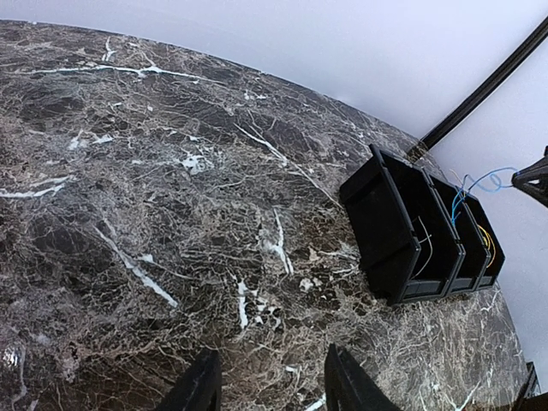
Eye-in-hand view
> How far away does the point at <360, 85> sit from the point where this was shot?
59.3 centimetres
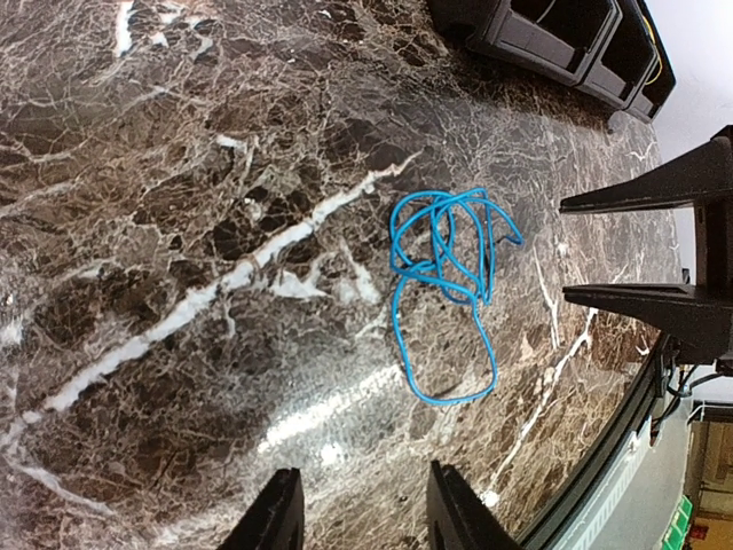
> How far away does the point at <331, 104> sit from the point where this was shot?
14.8 centimetres
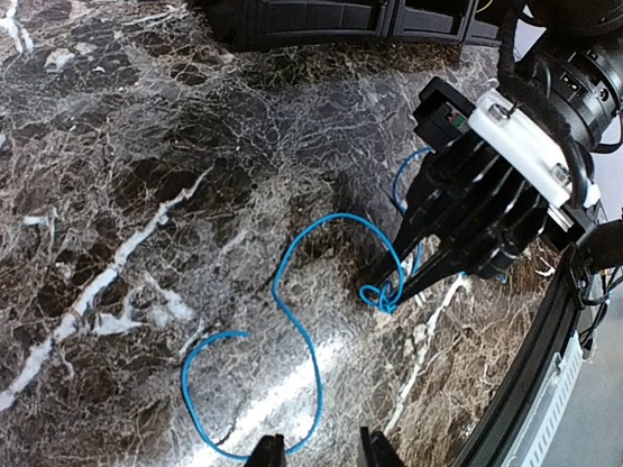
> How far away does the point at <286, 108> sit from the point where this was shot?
21.6 centimetres
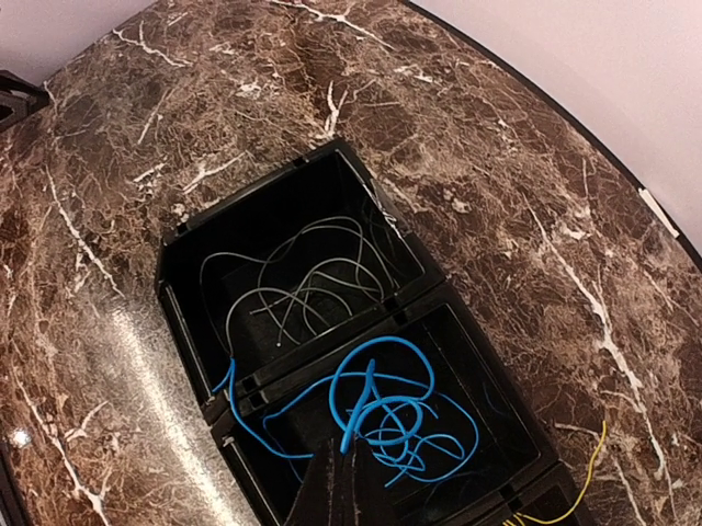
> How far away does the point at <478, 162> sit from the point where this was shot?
31.6 centimetres
